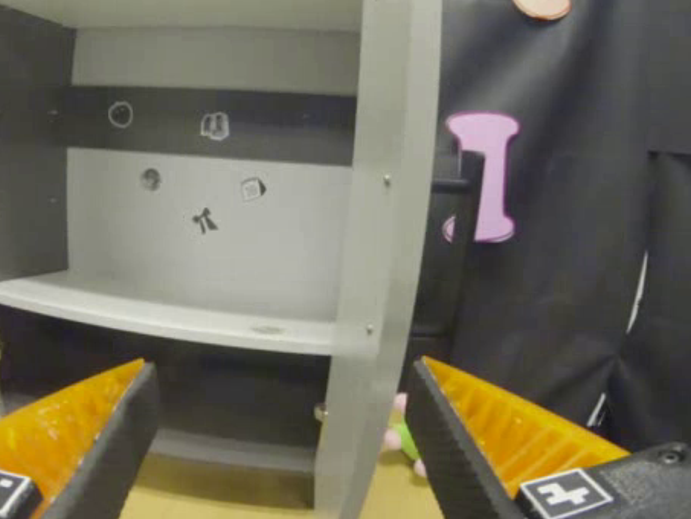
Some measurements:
The spot at (86, 77) or the spot at (519, 223), farther from camera? Answer in a sentence.
Answer: The farther one is the spot at (519, 223).
Would you say the spot at (35, 12) or the spot at (534, 151) is farther from the camera? Answer in a sentence.
Answer: That's the spot at (534, 151).
Would you say the spot at (185, 269) sits under 200 cm away from the camera? Yes or no?
Answer: yes
